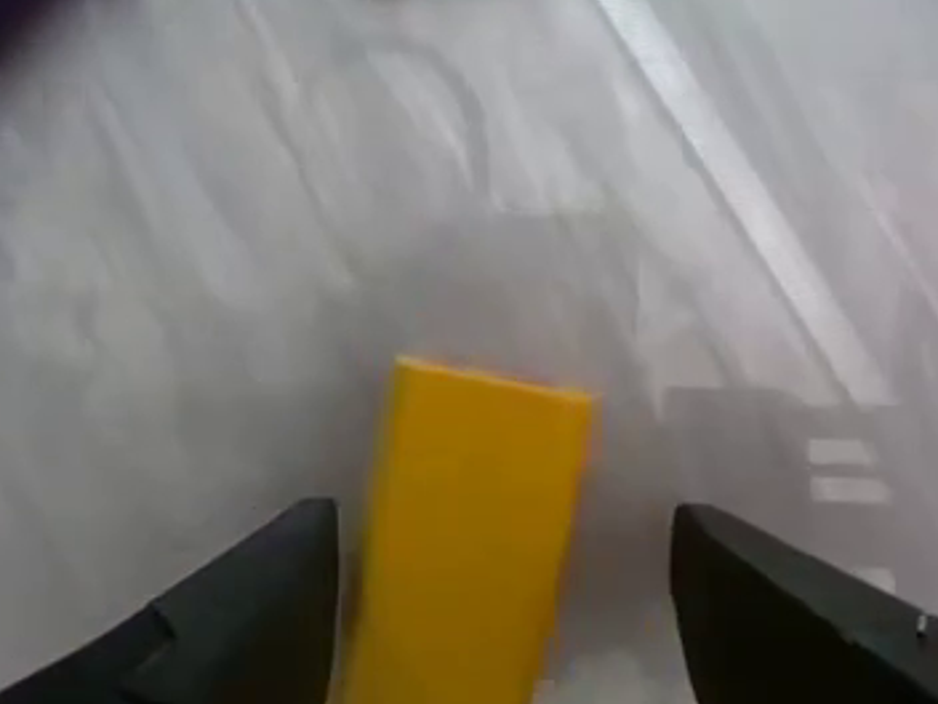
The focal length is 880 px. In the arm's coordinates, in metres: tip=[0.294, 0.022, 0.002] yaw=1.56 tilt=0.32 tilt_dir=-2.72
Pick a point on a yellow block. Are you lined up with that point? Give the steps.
Yellow block: at (454, 580)
Where the gripper would land: (508, 544)
Gap right in the picture ~ -0.006 m
Gap up in the picture ~ -0.003 m
Picture right, in the arm's axes = (cos(yaw), sin(yaw)) = (cos(1.56), sin(1.56)) = (0.011, 1.000)
Picture up, in the arm's axes = (-sin(yaw), cos(yaw)) = (-1.000, 0.011)
Move = gap right * picture right + gap up * picture up = -0.006 * (0.011, 1.000) + (-0.003) * (-1.000, 0.011) = (0.003, -0.006) m
Target = tip + move = (0.294, 0.022) + (0.003, -0.006) = (0.297, 0.016) m
Distance to move = sqrt(0.003**2 + (-0.006)**2) = 0.007 m
Lined up (within 0.02 m)? 0.007 < 0.02, so yes
